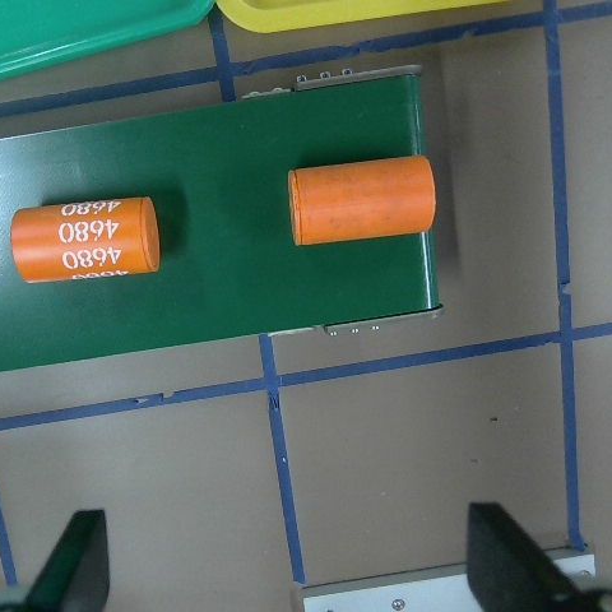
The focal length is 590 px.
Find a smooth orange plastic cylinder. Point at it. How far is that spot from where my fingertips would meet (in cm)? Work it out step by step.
Where the fingertips would meet: at (283, 519), depth ≈ 16.0 cm
Smooth orange plastic cylinder: at (378, 198), depth ≈ 34.7 cm
Forward = object depth - fingertip depth = 34.7 - 16.0 = 18.7 cm
Right of the fingertips ≈ 6.9 cm
Down from the fingertips ≈ -12.1 cm
Distance = √(forward² + right² + down²) = √(18.7² + 6.9² + (-12.1)²) = 23.3 cm
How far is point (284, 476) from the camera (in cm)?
49.3
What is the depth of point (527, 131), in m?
0.436
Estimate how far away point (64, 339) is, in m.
0.393
